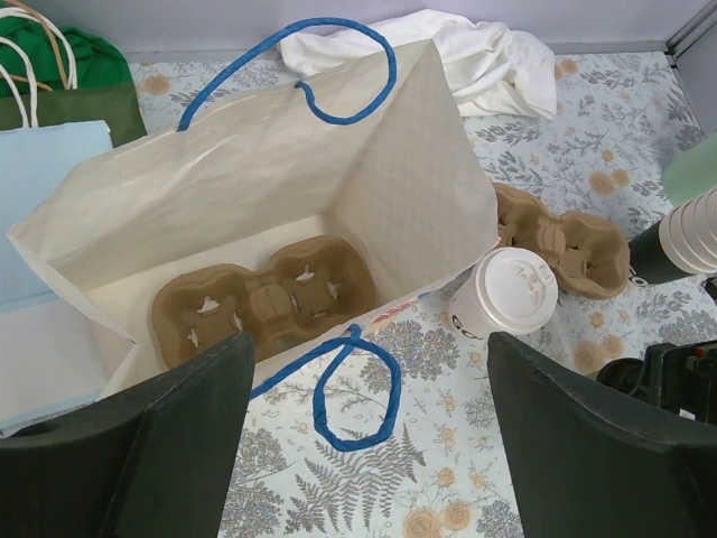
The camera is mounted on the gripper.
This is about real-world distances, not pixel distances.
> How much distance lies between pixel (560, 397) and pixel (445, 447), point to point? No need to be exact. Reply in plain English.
The segment joining pixel (560, 397) and pixel (445, 447) has a length of 464 mm.
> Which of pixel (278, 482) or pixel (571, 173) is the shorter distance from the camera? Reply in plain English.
The nearer to the camera, of pixel (278, 482) and pixel (571, 173), is pixel (278, 482).
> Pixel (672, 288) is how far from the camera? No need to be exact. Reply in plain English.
Pixel (672, 288) lies at roughly 653 mm from the camera.
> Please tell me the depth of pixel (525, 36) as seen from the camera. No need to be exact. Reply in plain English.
The estimated depth of pixel (525, 36) from the camera is 693 mm.
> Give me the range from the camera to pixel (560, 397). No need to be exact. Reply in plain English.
Pixel (560, 397) lies at roughly 90 mm from the camera.
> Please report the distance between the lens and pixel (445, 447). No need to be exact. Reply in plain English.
The distance from the camera to pixel (445, 447) is 518 mm.
